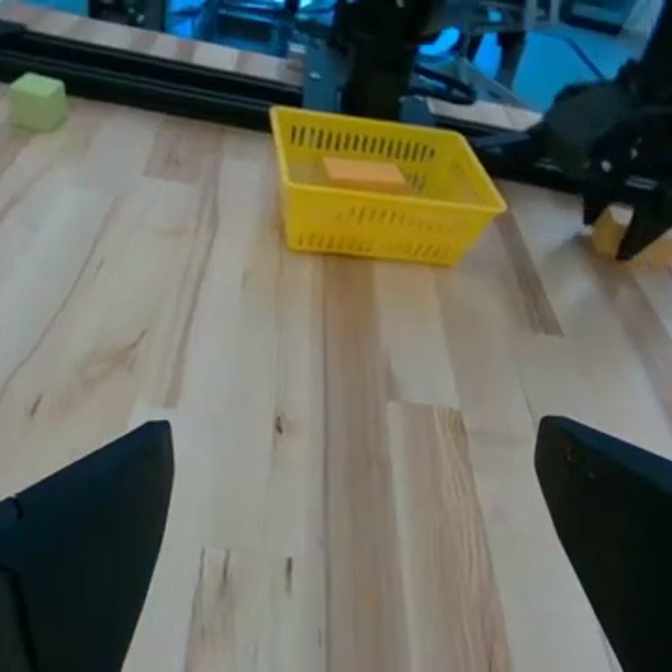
Going left to right through the image, is the small orange block at (353, 174) the first of the green block at (38, 92) and the small orange block at (353, 174) you would count?
(A) no (B) yes
Answer: (A)
After turning the printed photo 180 degrees, which side of the small orange block at (353, 174) is the green block at (38, 92) on, left or right?
(A) right (B) left
Answer: (A)
